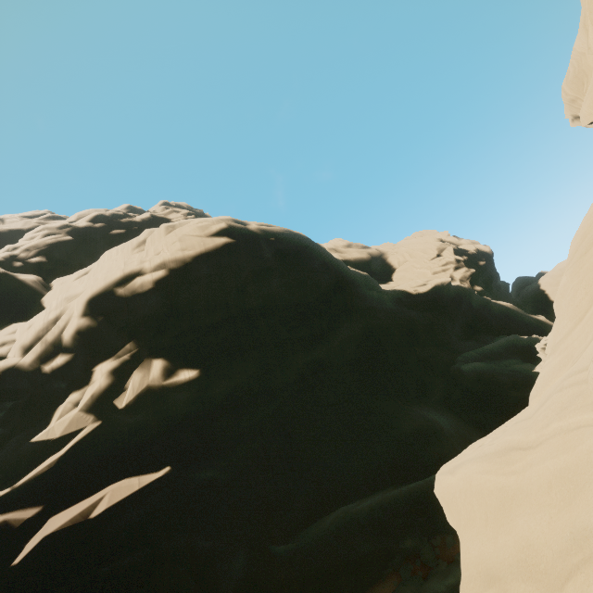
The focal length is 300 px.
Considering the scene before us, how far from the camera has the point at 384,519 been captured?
22625mm

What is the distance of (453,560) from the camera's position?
1911 cm

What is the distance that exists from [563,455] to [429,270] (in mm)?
56852

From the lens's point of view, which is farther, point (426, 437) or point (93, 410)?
point (426, 437)

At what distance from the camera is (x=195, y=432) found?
20078 millimetres

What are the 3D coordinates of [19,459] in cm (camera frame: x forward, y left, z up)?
(1884, 1758, -1033)

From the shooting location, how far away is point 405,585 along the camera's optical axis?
726 inches

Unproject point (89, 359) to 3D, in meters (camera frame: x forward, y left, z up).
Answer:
(23.05, 16.10, -4.93)

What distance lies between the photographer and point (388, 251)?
238ft

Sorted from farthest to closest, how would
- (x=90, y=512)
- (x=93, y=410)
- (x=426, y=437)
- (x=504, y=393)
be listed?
(x=504, y=393), (x=426, y=437), (x=93, y=410), (x=90, y=512)

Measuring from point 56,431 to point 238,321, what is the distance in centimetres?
1434

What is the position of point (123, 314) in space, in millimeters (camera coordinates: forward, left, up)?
(24109, 14051, -1469)

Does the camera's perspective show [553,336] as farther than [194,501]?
No

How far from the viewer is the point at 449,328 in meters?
42.2

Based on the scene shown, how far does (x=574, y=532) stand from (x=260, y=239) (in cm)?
3267

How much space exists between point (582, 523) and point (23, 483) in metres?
24.9

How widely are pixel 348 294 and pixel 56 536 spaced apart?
95.5ft

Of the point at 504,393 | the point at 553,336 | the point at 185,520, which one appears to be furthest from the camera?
the point at 504,393

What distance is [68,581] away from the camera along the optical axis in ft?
49.7

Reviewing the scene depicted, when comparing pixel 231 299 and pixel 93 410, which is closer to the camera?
pixel 93 410

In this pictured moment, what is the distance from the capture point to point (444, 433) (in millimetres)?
24578

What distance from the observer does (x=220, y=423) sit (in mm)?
20828

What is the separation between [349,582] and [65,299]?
30.3 metres
